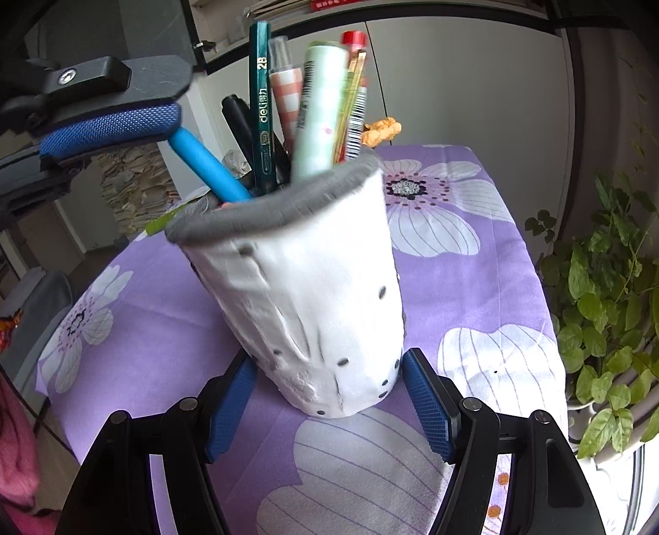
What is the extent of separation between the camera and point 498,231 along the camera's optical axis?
0.19 meters

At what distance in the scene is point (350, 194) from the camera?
0.06 m

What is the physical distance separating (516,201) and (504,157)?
0.455ft

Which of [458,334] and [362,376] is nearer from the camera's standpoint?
[362,376]

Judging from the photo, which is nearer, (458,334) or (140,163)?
(458,334)

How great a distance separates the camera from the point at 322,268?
0.06 metres

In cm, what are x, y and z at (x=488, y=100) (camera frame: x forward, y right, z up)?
(45.4, 38.3, 41.5)

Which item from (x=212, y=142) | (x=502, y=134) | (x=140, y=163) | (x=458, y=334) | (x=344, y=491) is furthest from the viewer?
(x=140, y=163)

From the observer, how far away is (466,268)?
0.541 ft

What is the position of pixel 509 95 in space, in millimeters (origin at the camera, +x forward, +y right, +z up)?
(423, 433, 430)

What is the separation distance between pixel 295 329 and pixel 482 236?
7.29 inches

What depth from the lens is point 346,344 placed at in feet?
0.24

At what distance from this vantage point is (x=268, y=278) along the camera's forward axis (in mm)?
57

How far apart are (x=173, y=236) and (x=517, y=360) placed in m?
0.15

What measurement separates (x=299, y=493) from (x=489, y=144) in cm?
74.2

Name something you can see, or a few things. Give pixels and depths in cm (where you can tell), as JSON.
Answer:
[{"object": "green pencil", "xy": [261, 116]}, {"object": "white pen holder", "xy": [315, 299], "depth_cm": 6.2}]

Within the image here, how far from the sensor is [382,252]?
0.07 m

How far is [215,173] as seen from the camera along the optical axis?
0.07m
